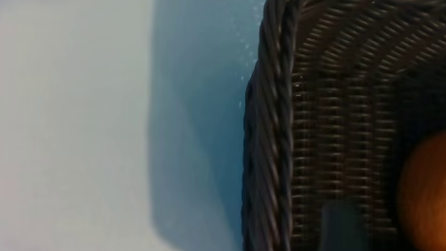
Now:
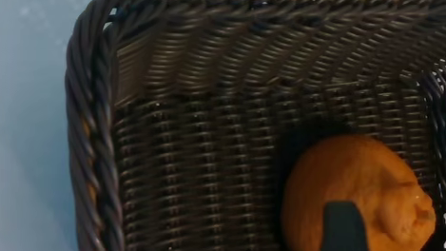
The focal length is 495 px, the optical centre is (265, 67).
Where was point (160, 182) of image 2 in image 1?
[296, 143]
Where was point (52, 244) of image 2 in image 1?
[205, 180]
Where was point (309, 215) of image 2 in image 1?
[427, 193]
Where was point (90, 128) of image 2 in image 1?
[276, 75]
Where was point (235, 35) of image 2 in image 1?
[386, 19]
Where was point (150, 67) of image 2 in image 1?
[306, 40]
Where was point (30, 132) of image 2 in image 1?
[198, 83]
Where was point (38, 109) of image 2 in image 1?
[206, 66]
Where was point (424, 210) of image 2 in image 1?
out of view
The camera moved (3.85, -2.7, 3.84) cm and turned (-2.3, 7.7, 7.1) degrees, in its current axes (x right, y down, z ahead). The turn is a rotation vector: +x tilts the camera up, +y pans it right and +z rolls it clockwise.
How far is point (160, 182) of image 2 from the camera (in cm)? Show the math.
In image 1: (296, 143)
Lens distortion: small
Without the rotation = (296, 143) rotated by (2.3, -7.7, -7.1) degrees = (237, 122)
Shift in x = 237 - 160 = 77 px
Pixels from centre = 237 - 265 = -28 px
Depth = (focal length · move right - pixels from centre · move ahead) / shift = (495 · 3.85 - (-28) · 3.84) / 77 = (1905.75 - (-107.52)) / 77 = 2013.27 / 77 = 26.1 cm
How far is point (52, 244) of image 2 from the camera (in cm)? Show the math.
In image 1: (205, 180)
Lens distortion: small
Without the rotation = (205, 180) rotated by (2.3, -7.7, -7.1) degrees = (151, 173)
Shift in x = 151 - 52 = 99 px
Pixels from centre = 151 - 265 = -114 px
Depth = (focal length · move right - pixels from centre · move ahead) / shift = (495 · 3.85 - (-114) · 3.84) / 99 = (1905.75 - (-437.76)) / 99 = 2343.51 / 99 = 23.7 cm
